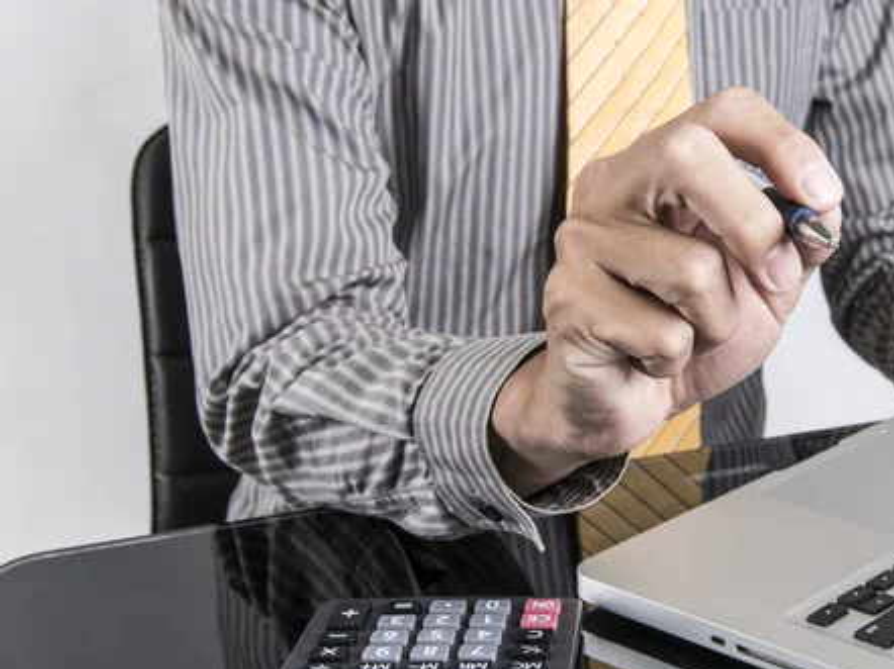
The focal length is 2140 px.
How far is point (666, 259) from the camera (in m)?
0.743
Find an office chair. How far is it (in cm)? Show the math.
Location: (168, 358)
Edge pixels: (148, 140), (189, 524)
Span in the image = sqrt((189 - 148)^2 + (524 - 140)^2) = 386 px
Physical span: about 21.4 cm
Distance = focal length * physical span / span in the image = 2140 * 21.4 / 386 = 118.6 cm
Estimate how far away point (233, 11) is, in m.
1.037
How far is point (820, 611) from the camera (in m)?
0.777
